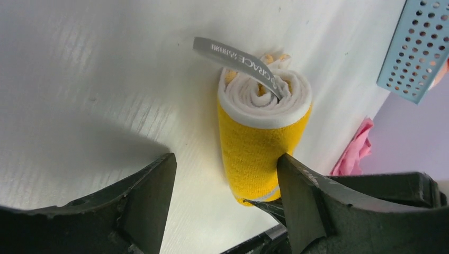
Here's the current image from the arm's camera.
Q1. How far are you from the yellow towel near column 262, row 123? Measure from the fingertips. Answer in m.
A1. I'd put it at 0.038 m.

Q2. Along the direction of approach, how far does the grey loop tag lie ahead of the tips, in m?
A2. 0.020 m along the approach axis.

